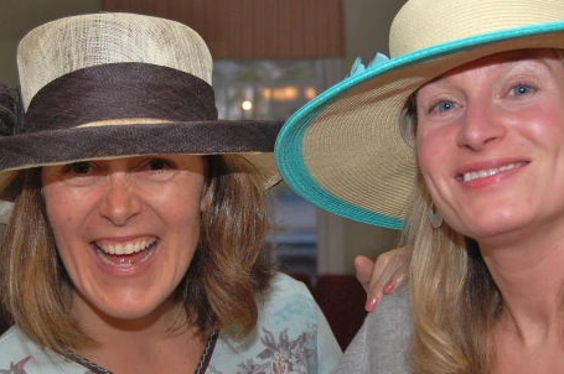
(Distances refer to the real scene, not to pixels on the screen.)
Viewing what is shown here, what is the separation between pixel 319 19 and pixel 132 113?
527 cm

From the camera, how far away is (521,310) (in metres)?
1.53

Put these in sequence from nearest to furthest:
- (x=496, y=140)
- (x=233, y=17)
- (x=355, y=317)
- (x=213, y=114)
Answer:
(x=496, y=140)
(x=213, y=114)
(x=355, y=317)
(x=233, y=17)

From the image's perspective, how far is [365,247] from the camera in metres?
6.84

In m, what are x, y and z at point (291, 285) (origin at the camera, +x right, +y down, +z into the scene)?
(0.02, 0.19, 1.90)

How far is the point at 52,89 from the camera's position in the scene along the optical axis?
1.53 m

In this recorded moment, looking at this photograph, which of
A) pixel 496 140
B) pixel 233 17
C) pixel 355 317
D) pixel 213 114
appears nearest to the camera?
pixel 496 140

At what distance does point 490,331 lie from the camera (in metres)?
1.61

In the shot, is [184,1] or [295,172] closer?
[295,172]

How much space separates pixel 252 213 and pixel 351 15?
5174 mm

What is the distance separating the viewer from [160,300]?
1.57 meters

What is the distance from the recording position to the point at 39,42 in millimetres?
1550

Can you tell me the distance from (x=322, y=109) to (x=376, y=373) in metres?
0.47

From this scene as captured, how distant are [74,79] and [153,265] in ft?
1.03

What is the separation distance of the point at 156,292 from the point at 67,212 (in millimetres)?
188

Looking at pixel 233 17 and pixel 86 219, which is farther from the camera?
pixel 233 17

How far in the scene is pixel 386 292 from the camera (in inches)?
68.7

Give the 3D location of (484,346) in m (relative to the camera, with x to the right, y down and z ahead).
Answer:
(0.33, 0.26, 1.57)

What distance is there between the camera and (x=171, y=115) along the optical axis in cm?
154

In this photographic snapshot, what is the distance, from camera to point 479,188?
1379 mm

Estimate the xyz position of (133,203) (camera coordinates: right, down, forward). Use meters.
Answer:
(-0.23, 0.03, 1.54)

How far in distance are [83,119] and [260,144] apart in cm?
29

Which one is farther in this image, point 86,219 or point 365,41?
point 365,41
